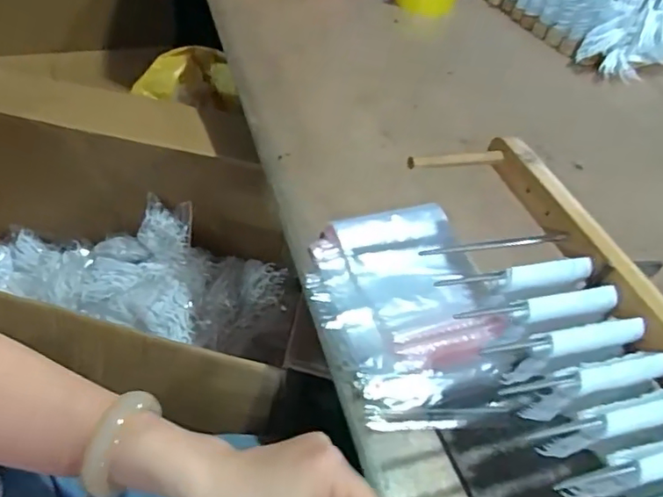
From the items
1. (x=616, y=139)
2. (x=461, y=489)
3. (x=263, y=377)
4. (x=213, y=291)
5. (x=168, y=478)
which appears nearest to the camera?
(x=168, y=478)

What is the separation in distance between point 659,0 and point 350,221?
0.602 m

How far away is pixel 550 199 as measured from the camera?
474mm

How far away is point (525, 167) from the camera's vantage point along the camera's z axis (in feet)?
1.615

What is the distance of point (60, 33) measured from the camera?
154.5 centimetres

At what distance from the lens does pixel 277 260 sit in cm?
91.1

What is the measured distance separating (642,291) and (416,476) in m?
0.210

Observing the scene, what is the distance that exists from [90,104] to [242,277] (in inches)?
15.08

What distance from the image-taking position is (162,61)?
0.988 meters

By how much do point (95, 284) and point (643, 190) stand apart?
0.786 m

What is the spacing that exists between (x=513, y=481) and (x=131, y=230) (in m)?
0.709

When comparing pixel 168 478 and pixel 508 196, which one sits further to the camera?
pixel 508 196

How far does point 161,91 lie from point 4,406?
2.453 feet

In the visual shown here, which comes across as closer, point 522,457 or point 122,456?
point 122,456

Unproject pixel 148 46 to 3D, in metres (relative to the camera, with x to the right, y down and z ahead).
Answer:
(-0.535, -0.589, 1.555)

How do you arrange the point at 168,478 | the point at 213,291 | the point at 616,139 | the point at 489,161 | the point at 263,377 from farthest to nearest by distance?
the point at 213,291 > the point at 616,139 > the point at 263,377 > the point at 489,161 > the point at 168,478

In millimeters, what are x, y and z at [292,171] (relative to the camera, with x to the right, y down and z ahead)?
(-48, -91, 651)

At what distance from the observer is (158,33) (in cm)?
151.6

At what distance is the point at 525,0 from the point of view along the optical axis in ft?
3.105

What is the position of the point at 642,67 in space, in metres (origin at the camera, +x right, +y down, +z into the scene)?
(0.461, -0.273, 0.888)

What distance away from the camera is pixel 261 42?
2.668 ft

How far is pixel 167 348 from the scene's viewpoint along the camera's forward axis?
583mm

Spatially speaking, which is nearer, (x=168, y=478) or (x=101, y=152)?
(x=168, y=478)
